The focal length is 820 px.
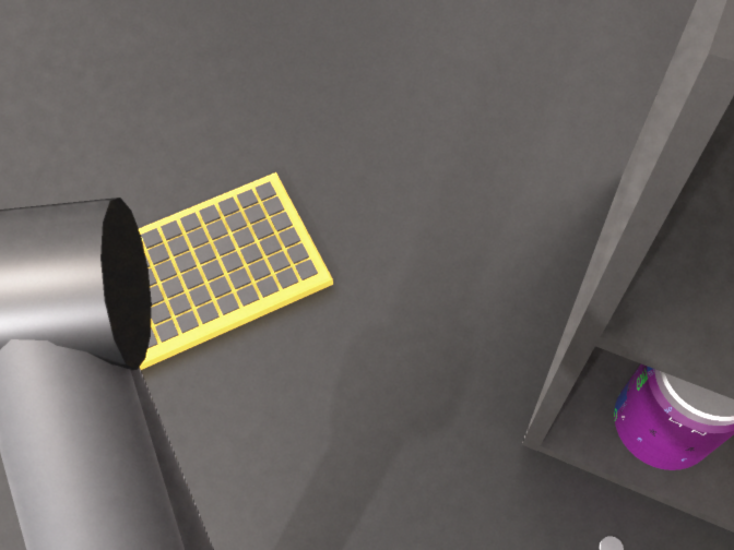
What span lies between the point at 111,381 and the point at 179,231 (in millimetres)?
527

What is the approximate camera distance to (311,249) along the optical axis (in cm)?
75.3

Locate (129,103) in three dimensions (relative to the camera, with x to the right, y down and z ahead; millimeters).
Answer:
(-246, -178, 857)

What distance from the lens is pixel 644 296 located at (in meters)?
0.474

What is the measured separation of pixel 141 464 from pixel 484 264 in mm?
542

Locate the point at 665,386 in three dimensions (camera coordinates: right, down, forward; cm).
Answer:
(20.3, 7.6, 55.3)

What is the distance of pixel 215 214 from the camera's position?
0.770m

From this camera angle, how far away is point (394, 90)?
2.802ft

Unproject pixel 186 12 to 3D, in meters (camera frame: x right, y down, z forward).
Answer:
(-0.200, -0.291, 0.914)

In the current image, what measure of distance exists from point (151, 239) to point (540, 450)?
0.394m

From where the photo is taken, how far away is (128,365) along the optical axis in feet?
0.837

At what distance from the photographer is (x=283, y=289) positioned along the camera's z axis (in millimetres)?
735

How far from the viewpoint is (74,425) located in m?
0.238

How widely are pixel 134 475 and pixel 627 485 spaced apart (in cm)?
50.4

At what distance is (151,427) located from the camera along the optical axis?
311 mm

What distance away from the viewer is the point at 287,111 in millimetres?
845
